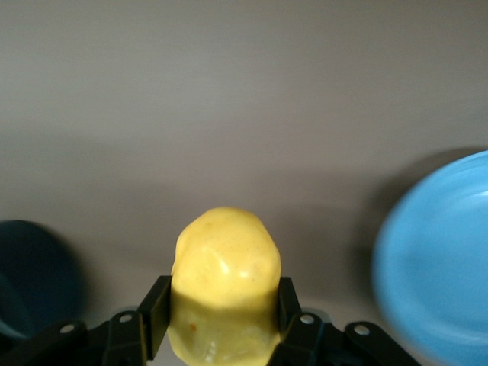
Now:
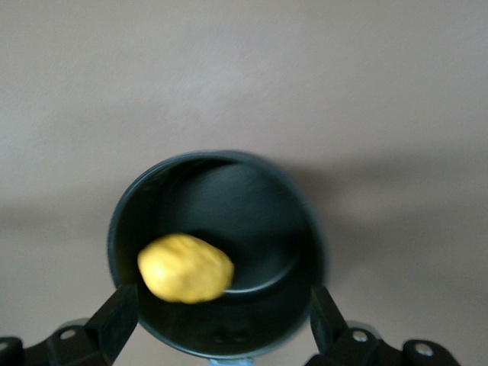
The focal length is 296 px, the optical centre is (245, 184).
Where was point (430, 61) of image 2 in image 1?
[201, 209]
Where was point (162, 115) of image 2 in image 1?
out of view
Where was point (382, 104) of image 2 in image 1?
[160, 230]
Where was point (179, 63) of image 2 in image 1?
[13, 143]
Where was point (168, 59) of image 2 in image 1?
[5, 136]
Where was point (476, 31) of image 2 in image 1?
[237, 199]
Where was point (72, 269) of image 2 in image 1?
out of view
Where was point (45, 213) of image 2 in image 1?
out of view
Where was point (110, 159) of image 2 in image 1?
out of view
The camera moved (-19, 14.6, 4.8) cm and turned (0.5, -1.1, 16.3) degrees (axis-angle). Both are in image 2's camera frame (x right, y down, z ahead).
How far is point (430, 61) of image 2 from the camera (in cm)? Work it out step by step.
Match in image 1: (201, 209)
Lens distortion: small
With the camera's turn undone = (201, 209) rotated by (-0.5, 1.1, -16.3) degrees = (216, 222)
Disparity in x = 216 - 430 = -214 px
Pixels from centre = 216 - 245 = -29 px
Depth = (focal length × move right - pixels from centre × move ahead) / disparity = (296 × (-19) - (-29) × 4.8) / (-214) = (-5624 - (-139.2)) / (-214) = -5484.8 / (-214) = 25.6 cm
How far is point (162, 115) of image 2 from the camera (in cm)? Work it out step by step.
Match in image 1: out of view, so can't triangulate
Depth ≈ 29.3 cm
